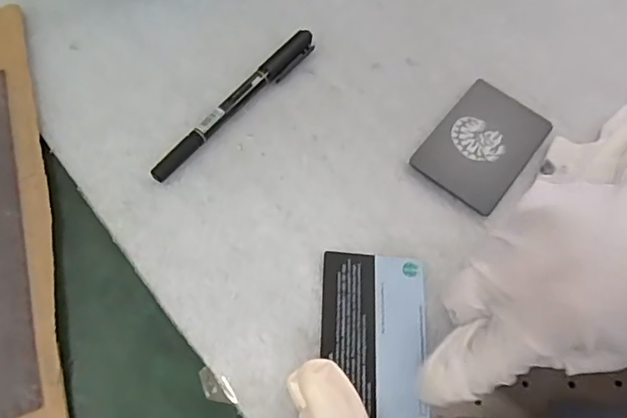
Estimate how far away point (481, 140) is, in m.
0.321
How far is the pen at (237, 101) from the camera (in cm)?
32.2
